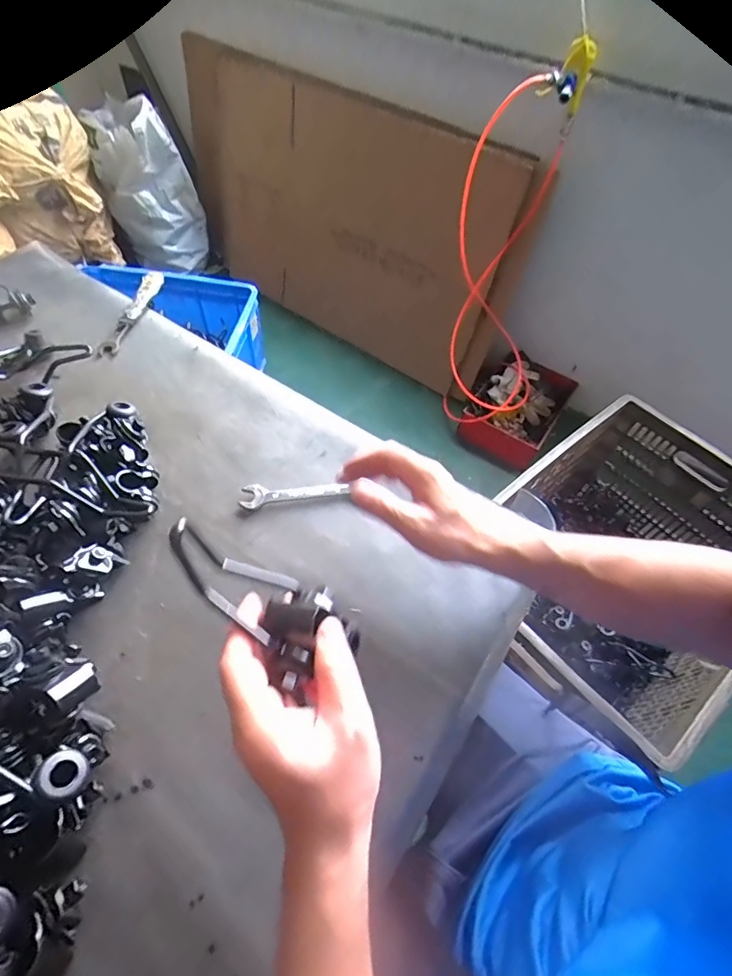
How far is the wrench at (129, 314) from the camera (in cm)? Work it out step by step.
Opposite edges: (159, 272), (105, 356)
True span parallel to the image plane ≈ 14.3 cm
Apparent span = √((159 − 105)² + (356 − 272)²) = 100 px
Focal length ≈ 460 px
Distance = focal length × true span / apparent span = 460 × 14.3 / 100 = 65.8 cm
